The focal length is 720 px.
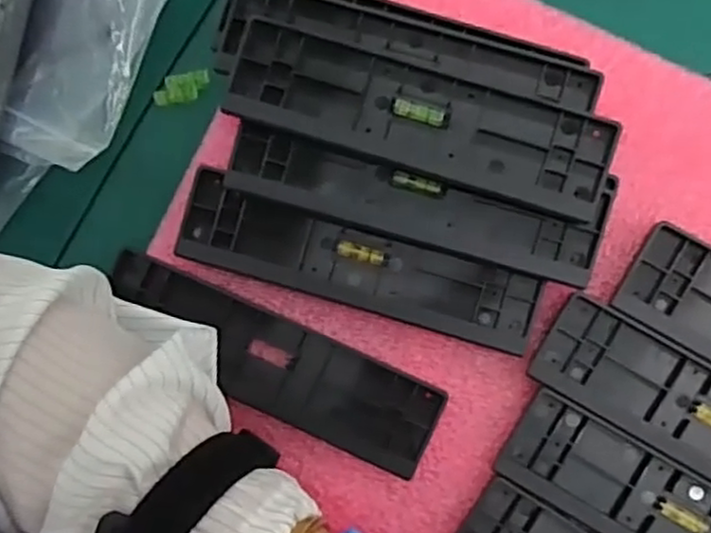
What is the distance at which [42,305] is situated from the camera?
0.896 feet

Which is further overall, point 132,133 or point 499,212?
point 132,133

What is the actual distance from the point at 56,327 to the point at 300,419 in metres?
0.110

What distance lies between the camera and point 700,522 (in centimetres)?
29.9

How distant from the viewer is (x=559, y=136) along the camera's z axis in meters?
0.305

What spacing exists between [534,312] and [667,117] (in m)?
0.101

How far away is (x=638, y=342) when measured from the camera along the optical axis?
1.017 feet

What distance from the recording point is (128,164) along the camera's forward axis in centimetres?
36.2

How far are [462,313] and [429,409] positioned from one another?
0.044 metres

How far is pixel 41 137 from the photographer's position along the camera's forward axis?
34.5cm

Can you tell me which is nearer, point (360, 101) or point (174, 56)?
point (360, 101)

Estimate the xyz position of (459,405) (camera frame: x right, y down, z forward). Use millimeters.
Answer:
(46, 63, 316)

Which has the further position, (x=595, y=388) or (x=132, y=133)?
(x=132, y=133)

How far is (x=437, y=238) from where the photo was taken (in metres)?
0.316

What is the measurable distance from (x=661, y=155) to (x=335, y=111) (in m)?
0.142

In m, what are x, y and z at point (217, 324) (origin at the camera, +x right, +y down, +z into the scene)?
(-0.061, 0.027, 0.317)

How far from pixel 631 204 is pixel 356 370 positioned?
13.9 cm

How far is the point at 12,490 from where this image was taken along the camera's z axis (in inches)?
10.06

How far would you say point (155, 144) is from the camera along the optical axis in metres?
0.364

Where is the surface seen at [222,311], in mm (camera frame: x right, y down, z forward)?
(-59, 21, 318)

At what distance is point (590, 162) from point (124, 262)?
20.6cm
